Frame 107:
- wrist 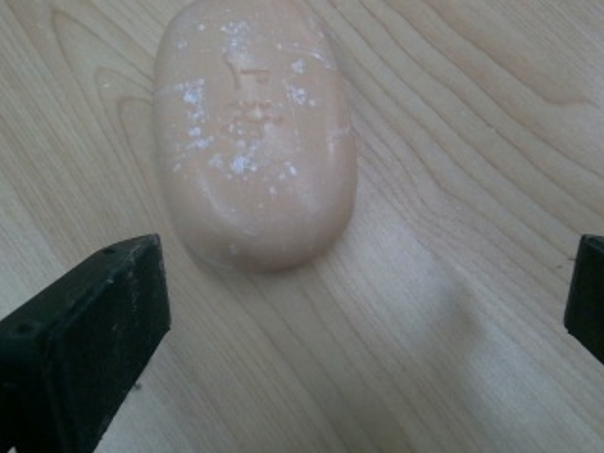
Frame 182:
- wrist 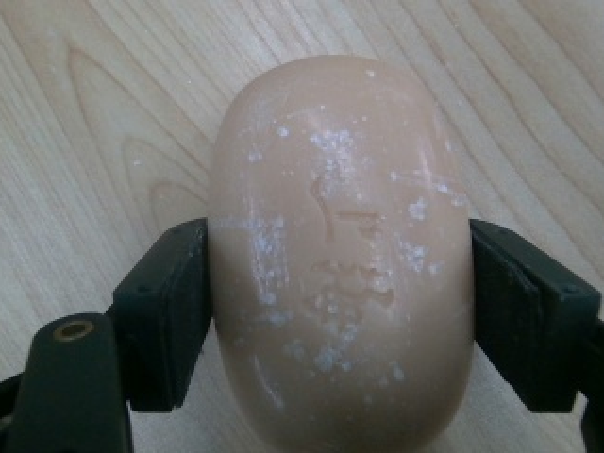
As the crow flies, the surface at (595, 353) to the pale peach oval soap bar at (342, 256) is 1.7 inches.
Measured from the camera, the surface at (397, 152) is 2.8 inches away.
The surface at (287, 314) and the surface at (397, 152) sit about 1.3 inches from each other.
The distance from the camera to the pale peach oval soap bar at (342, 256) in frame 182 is 2.7 inches.
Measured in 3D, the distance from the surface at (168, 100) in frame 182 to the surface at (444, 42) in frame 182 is 3.1 inches.
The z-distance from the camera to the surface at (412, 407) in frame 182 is 2.7 inches.
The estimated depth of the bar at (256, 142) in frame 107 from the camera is 4.4 inches.
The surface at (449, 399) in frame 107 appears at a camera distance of 4.7 inches.
